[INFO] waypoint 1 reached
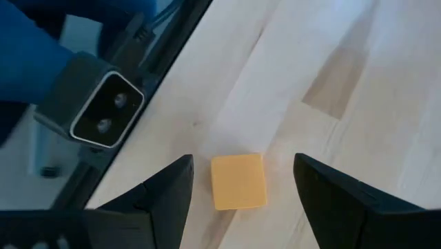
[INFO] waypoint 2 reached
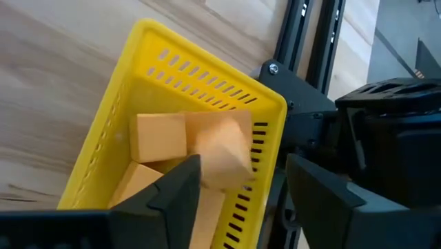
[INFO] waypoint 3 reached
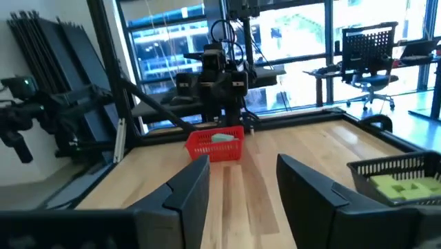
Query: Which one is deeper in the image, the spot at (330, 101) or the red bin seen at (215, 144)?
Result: Looking at the red bin seen at (215, 144) and the spot at (330, 101), the one further back is the spot at (330, 101).
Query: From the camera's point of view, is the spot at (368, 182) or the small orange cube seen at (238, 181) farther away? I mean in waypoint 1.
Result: From the camera's viewpoint, the farther of the small orange cube seen at (238, 181) and the spot at (368, 182) is the spot at (368, 182).
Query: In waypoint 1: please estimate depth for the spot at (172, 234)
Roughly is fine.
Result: Seen from the camera, the spot at (172, 234) lies at a depth of 3 in.
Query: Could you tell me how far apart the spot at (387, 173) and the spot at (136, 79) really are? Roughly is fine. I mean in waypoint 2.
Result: The distance of the spot at (387, 173) from the spot at (136, 79) is about 6 in.
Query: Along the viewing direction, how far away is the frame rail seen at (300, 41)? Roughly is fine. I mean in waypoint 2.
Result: The distance from the camera to the frame rail seen at (300, 41) is 10 in.
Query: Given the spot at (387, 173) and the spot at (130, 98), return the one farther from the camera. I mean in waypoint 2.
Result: As for the spot at (387, 173) and the spot at (130, 98), the farther away is the spot at (130, 98).
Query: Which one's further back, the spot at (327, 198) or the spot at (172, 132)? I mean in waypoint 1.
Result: Between the spot at (327, 198) and the spot at (172, 132), the object deeper in the scene is the spot at (172, 132).
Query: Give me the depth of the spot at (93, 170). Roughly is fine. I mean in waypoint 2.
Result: The distance between the camera and the spot at (93, 170) comes out to 5 in.
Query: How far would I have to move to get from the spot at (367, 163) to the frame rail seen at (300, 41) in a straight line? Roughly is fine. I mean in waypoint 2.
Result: The direct distance between the spot at (367, 163) and the frame rail seen at (300, 41) works out to 7 in.
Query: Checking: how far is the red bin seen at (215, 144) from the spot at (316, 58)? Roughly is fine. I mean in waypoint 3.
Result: distance from the red bin seen at (215, 144) to the spot at (316, 58) is roughly 133 in
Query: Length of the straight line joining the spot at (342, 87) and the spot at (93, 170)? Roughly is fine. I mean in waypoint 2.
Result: In the real scene, the spot at (342, 87) and the spot at (93, 170) are separated by 12 in, point to point.
